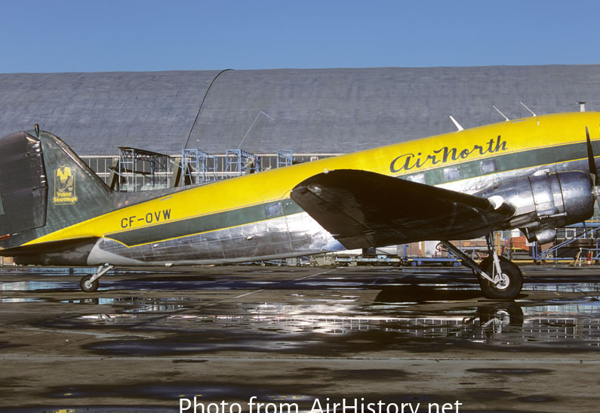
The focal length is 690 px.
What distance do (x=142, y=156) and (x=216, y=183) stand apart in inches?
1705

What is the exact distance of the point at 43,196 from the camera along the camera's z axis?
24731 mm

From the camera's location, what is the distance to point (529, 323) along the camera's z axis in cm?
1502

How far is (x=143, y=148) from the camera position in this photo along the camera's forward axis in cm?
7386

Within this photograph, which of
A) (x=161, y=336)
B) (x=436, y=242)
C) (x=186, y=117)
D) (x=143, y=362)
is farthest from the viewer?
(x=186, y=117)

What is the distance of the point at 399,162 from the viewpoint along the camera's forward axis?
2188 cm

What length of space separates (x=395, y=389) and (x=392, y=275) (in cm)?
2966

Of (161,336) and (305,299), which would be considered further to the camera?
(305,299)

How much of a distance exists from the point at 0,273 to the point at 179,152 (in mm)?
32038

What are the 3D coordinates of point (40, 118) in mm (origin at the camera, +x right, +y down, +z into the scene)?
(-29283, -9965, 78620)

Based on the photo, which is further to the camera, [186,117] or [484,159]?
[186,117]

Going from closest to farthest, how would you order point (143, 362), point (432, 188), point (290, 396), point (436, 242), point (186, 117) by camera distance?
point (290, 396), point (143, 362), point (432, 188), point (436, 242), point (186, 117)

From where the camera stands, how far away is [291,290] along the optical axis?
2648 cm

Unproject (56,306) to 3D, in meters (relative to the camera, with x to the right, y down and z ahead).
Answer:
(-7.17, 2.95, 20.46)

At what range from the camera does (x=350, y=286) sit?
2814cm

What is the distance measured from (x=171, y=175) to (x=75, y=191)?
47.3 meters

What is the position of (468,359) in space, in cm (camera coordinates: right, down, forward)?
(263, 240, 1069)

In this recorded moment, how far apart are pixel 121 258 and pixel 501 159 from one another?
13119mm

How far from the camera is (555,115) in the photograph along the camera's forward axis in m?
21.8

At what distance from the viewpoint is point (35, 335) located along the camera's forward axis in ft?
47.1

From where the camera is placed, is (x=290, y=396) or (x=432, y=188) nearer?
(x=290, y=396)

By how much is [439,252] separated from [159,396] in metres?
55.0

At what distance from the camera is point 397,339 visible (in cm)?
1307
